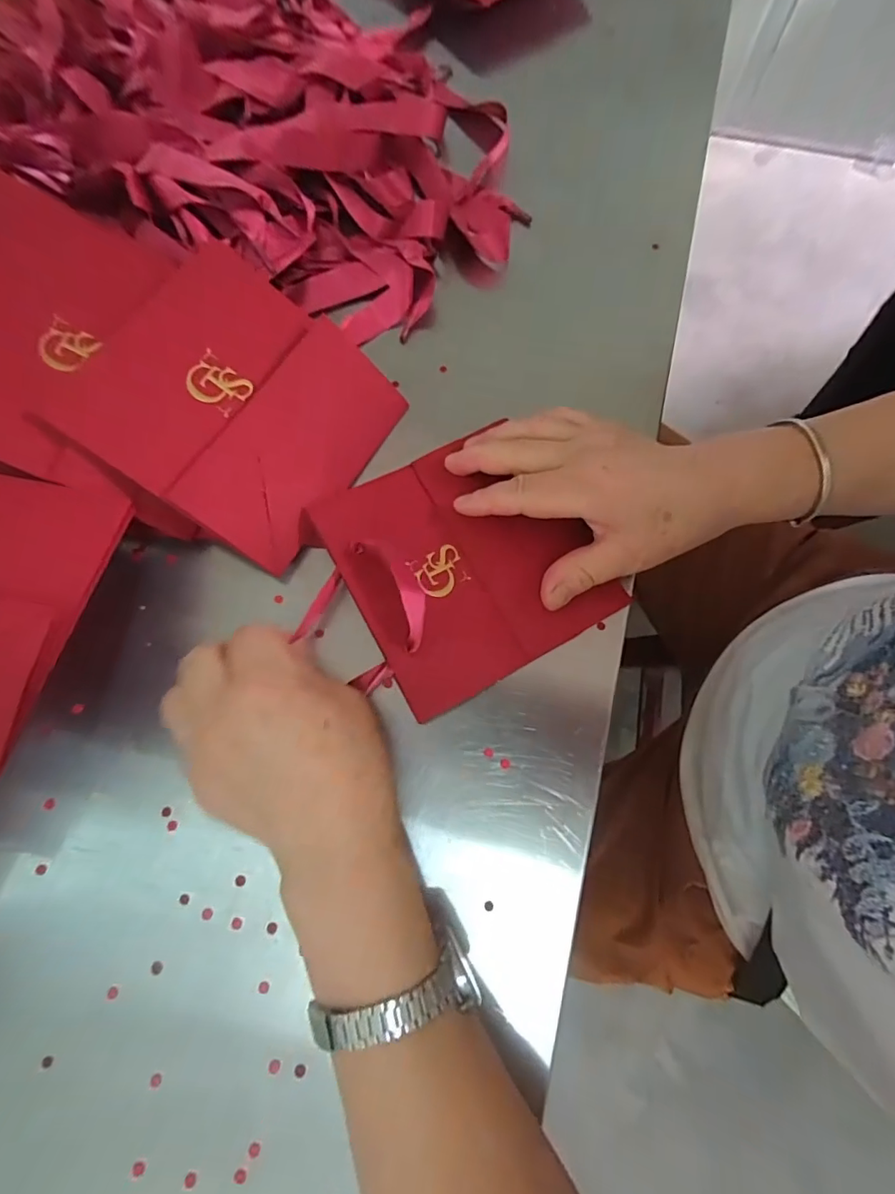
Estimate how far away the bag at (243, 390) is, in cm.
28.0
